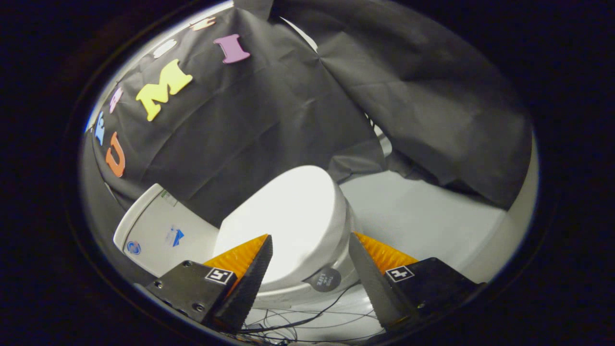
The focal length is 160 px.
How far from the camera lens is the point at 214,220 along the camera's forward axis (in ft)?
3.286

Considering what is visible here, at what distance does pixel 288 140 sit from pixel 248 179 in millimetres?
411

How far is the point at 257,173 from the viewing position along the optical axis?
39.86 inches

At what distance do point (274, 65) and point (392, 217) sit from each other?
4.033 feet

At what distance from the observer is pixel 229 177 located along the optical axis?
937 mm

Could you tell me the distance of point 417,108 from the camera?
1.497 feet

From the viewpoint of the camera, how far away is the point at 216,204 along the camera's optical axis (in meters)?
0.964

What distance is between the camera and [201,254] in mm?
340

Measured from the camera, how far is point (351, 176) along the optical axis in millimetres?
1206

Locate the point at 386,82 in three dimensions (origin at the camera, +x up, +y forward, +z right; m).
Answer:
(0.465, 0.501, 0.326)

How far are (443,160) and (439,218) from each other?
0.306 meters

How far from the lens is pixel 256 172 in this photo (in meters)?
1.009

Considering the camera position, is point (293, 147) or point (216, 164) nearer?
point (216, 164)

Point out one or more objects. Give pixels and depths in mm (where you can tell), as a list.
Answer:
- round dark sticker [325,279]
- hanging black cloth [432,110]: 387 mm
- tank [158,230]

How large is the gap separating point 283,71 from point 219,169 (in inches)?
33.10

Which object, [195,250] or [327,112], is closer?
[195,250]

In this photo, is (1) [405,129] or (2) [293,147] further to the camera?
(2) [293,147]

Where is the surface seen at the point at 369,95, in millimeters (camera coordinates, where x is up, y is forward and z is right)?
(468, 652, 297)
